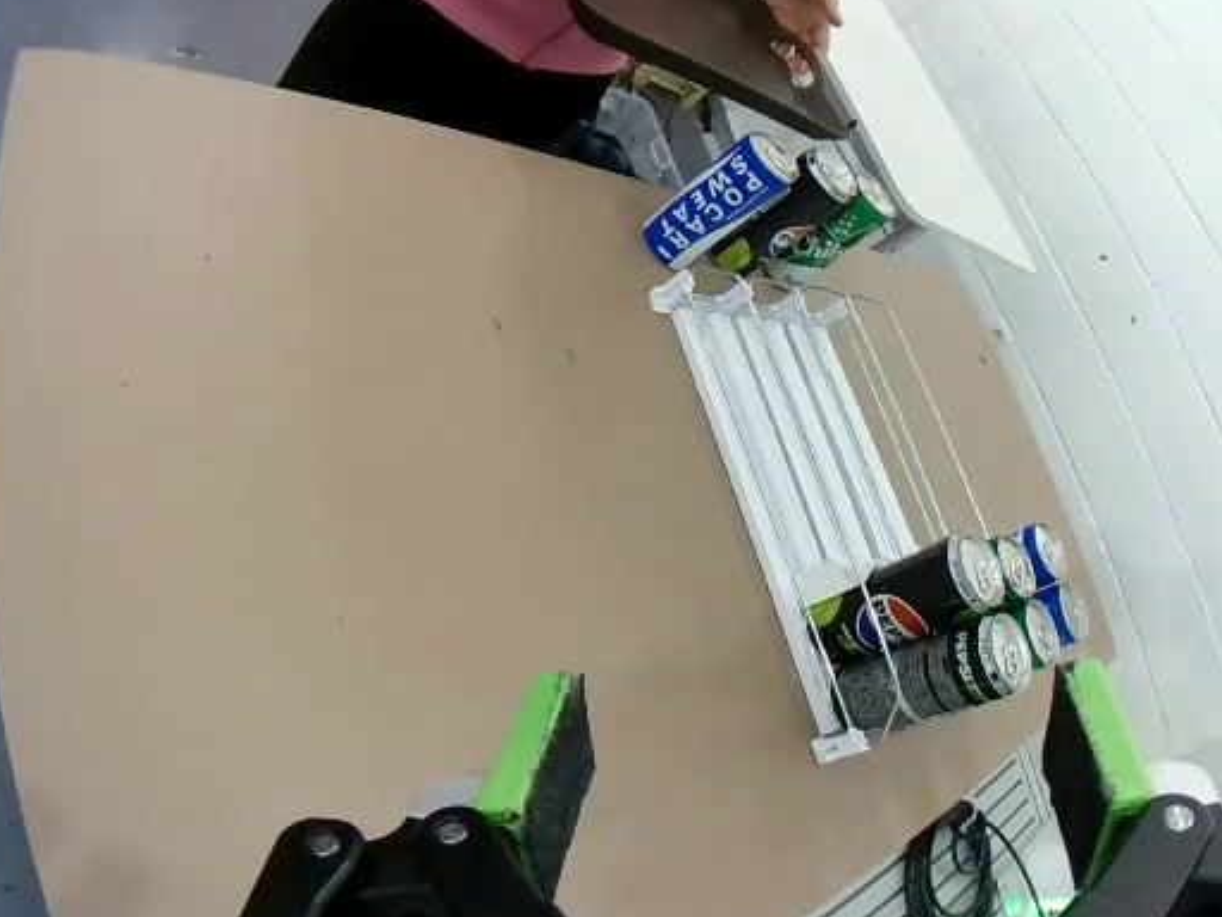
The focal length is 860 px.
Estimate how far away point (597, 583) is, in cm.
51.2
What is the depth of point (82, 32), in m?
1.304
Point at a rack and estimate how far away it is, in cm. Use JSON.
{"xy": [800, 395], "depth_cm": 74.8}
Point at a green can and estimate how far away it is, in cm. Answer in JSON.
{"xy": [869, 208], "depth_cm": 74.5}
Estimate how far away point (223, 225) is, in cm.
43.0
